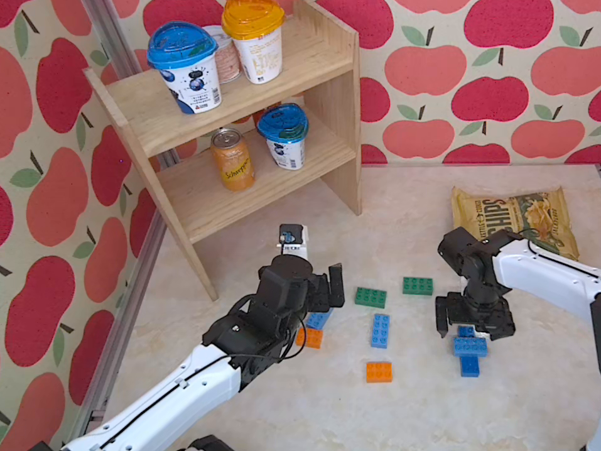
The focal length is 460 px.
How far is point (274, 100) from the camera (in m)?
0.744
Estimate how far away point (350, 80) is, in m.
0.831
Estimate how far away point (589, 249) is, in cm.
107.2
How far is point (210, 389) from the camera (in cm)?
51.6
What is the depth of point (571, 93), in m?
1.117
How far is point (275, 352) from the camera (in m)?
0.596
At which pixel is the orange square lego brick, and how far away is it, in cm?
(376, 372), 87.1 cm
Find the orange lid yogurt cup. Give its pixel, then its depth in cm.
(261, 59), 72.2 cm
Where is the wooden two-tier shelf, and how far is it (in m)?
(321, 80), 0.792 m
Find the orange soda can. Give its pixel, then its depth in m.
(232, 156), 0.818 m
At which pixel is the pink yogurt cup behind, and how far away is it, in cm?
(232, 72), 76.0 cm
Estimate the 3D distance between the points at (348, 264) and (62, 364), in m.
0.574
